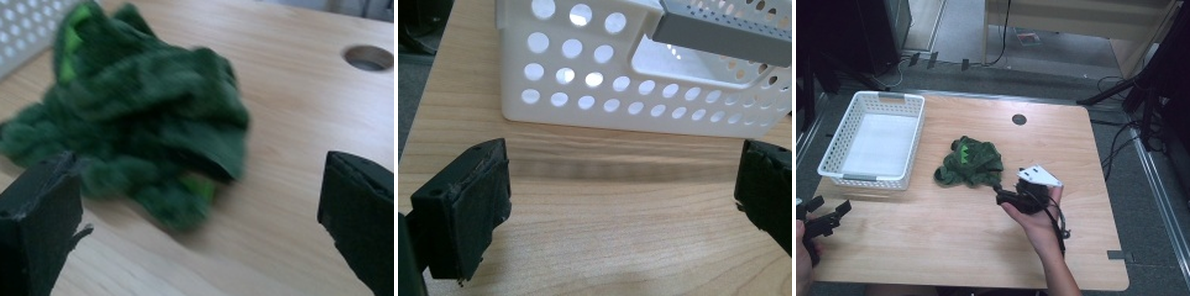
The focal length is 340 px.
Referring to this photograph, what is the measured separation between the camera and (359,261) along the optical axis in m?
0.083

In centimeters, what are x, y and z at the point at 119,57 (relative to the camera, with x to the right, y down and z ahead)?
(-5.0, -5.8, 21.3)

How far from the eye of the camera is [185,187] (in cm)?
21.4

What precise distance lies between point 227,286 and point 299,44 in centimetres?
27.5

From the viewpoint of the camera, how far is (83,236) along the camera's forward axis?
20.6 cm

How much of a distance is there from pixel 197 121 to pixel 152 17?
0.846 feet

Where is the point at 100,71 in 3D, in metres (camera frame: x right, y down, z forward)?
(-0.061, -0.048, 0.209)

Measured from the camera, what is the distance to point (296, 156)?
25.3cm

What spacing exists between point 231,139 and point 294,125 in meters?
0.083

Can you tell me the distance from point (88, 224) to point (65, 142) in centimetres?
6.3

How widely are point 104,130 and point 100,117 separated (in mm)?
14

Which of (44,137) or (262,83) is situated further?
(262,83)

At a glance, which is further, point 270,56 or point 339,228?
point 270,56

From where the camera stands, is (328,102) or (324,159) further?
(328,102)

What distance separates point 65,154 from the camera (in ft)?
0.293

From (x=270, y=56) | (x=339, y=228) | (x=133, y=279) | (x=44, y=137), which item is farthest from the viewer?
(x=270, y=56)

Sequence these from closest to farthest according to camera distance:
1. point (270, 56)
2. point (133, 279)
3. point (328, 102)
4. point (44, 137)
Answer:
point (133, 279) < point (44, 137) < point (328, 102) < point (270, 56)

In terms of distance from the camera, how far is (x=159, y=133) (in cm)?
21.4

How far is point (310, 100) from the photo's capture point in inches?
11.72

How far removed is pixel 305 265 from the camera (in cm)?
19.5

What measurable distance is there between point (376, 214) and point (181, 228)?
14.8 centimetres

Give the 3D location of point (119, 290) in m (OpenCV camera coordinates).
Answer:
(-0.044, 0.080, 0.184)

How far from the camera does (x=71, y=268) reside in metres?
0.193
